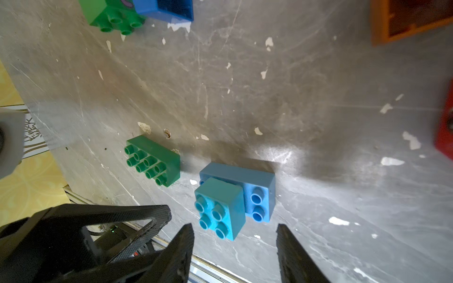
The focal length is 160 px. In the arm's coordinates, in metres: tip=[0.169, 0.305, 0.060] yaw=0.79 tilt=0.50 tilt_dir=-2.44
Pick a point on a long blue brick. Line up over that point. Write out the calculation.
Long blue brick: at (257, 182)
Going straight down, the gripper lands at: (252, 198)
Offset right in the picture ≈ 0.001 m
Offset up in the picture ≈ 0.009 m
Picture right, in the arm's axes = (cos(yaw), sin(yaw)) = (cos(0.79), sin(0.79)) = (0.704, 0.710)
Picture up, in the arm's axes = (-sin(yaw), cos(yaw)) = (-0.710, 0.704)
Move = offset right * picture right + offset up * picture up = 0.001 * (0.704, 0.710) + 0.009 * (-0.710, 0.704) = (-0.006, 0.007) m
New position = tip + move = (0.169, 0.305) + (-0.006, 0.007) = (0.163, 0.312) m
Distance to move = sqrt((-0.006)^2 + 0.007^2) = 0.009 m
Lined up already (within 0.02 m)? 0.009 < 0.02, so yes
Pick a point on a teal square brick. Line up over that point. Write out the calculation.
Teal square brick: at (219, 197)
Going straight down, the gripper lands at: (252, 198)
Offset right in the picture ≈ -0.018 m
Offset up in the picture ≈ 0.006 m
Picture right, in the arm's axes = (cos(yaw), sin(yaw)) = (cos(0.79), sin(0.79)) = (0.704, 0.710)
Picture up, in the arm's axes = (-sin(yaw), cos(yaw)) = (-0.710, 0.704)
Move = offset right * picture right + offset up * picture up = -0.018 * (0.704, 0.710) + 0.006 * (-0.710, 0.704) = (-0.017, -0.009) m
New position = tip + move = (0.169, 0.305) + (-0.017, -0.009) = (0.152, 0.296) m
Distance to move = sqrt((-0.017)^2 + (-0.009)^2) = 0.019 m
Lined up already (within 0.02 m)? 0.019 < 0.02, so yes
